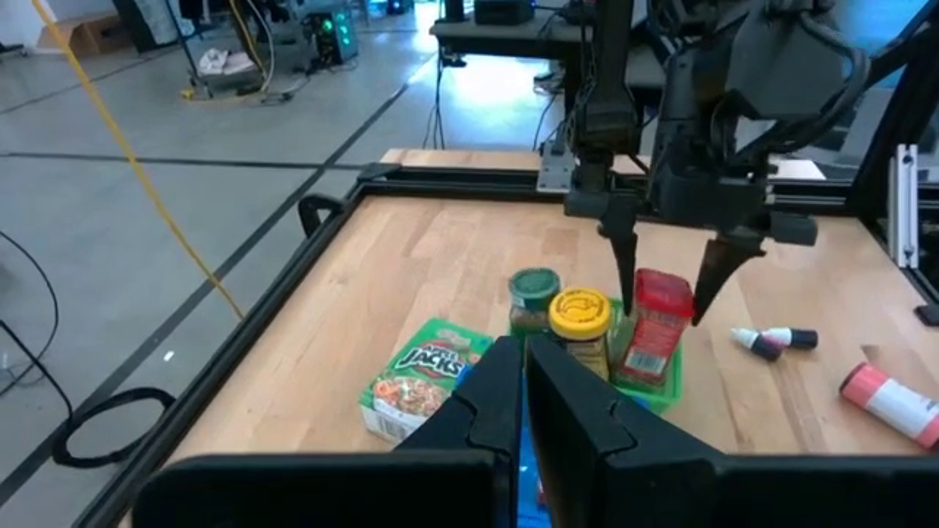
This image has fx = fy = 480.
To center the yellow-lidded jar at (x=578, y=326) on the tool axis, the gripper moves 0.069 metres to the right and 0.110 metres down.
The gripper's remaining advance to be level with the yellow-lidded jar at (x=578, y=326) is 0.231 metres.
